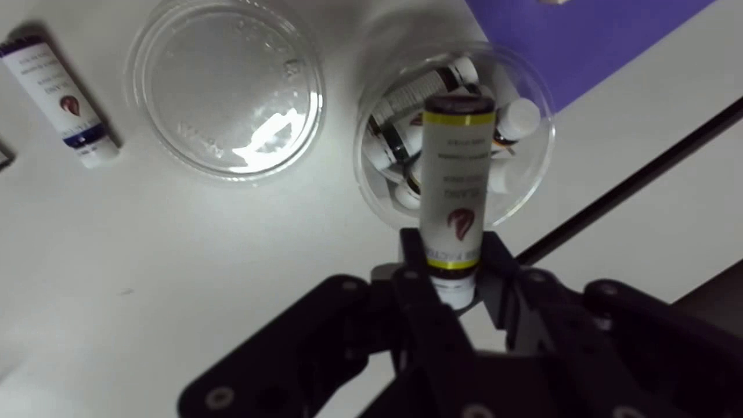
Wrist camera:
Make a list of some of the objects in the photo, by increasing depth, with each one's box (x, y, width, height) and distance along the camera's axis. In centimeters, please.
- clear plastic lid: [128, 0, 196, 181], 28.1 cm
- purple sheet: [467, 0, 247, 111], 30.2 cm
- clear plastic container: [353, 42, 203, 187], 30.5 cm

